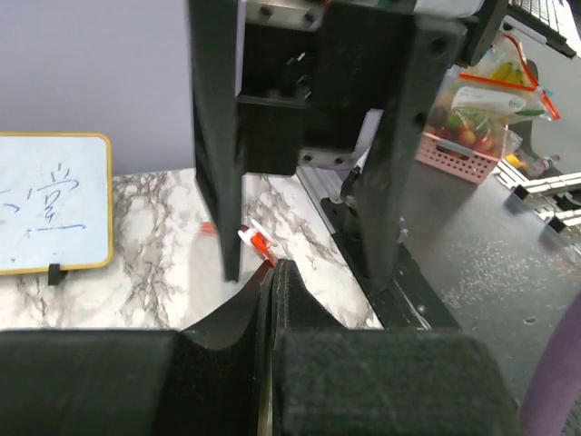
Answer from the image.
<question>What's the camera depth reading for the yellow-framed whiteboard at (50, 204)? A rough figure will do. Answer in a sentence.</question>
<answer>Measured from the camera, the yellow-framed whiteboard at (50, 204) is 21 inches away.</answer>
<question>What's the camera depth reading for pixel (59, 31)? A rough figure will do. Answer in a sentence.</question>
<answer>Measured from the camera, pixel (59, 31) is 21 inches away.</answer>
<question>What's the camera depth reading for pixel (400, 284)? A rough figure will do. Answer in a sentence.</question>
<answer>Measured from the camera, pixel (400, 284) is 24 inches away.</answer>
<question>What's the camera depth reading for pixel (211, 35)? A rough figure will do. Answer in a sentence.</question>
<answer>Measured from the camera, pixel (211, 35) is 6 inches away.</answer>
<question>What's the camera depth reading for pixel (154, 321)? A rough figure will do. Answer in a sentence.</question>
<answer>Measured from the camera, pixel (154, 321) is 20 inches away.</answer>
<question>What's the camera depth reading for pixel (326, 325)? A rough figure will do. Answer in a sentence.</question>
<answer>Measured from the camera, pixel (326, 325) is 3 inches away.</answer>
